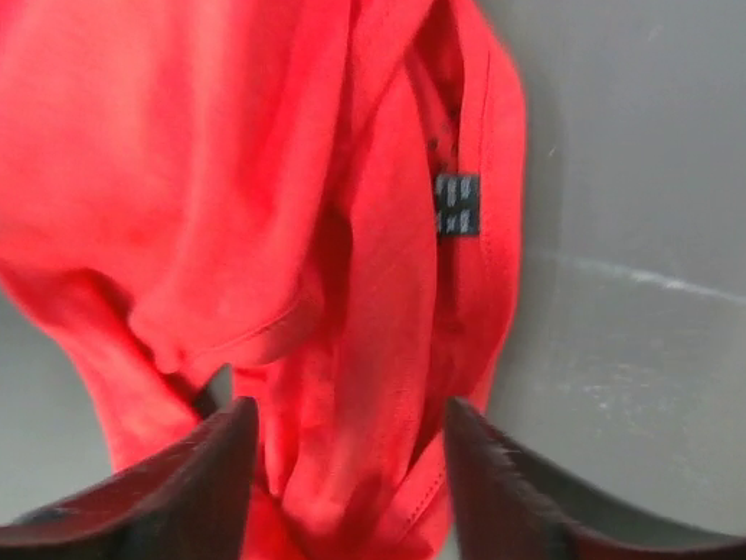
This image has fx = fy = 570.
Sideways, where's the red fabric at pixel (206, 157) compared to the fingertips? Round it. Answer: Should be 3 cm left.
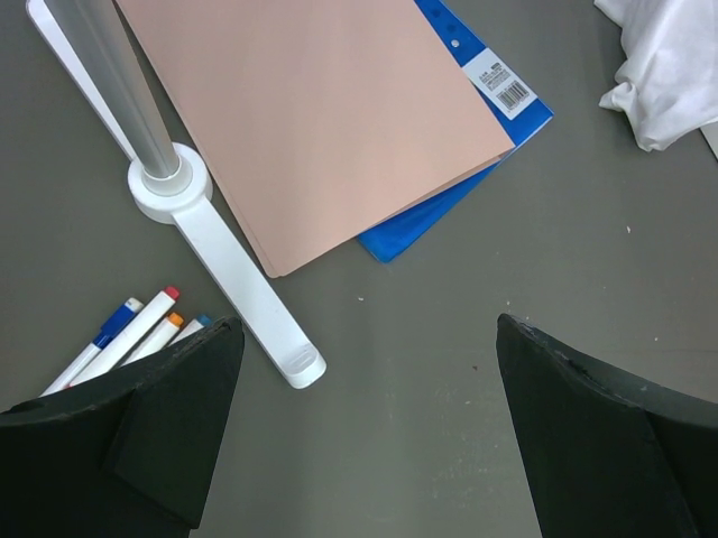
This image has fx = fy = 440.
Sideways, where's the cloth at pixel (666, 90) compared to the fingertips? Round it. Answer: Should be 28 cm right.
